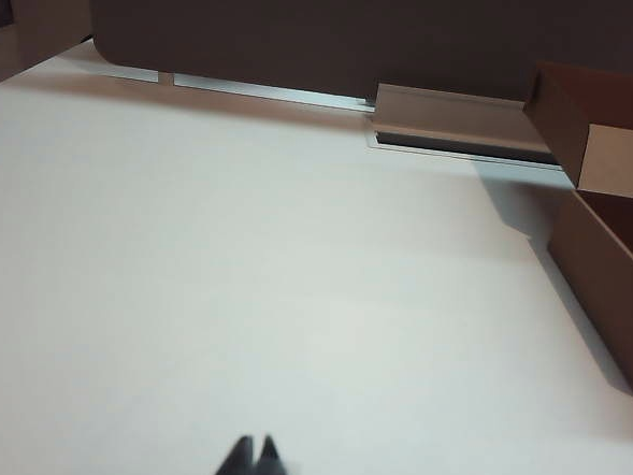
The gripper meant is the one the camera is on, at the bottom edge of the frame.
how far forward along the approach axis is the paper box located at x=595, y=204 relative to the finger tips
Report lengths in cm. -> 34.6cm
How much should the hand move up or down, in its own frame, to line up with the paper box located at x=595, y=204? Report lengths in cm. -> down 9.1cm
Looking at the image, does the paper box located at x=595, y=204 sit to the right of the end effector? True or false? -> true
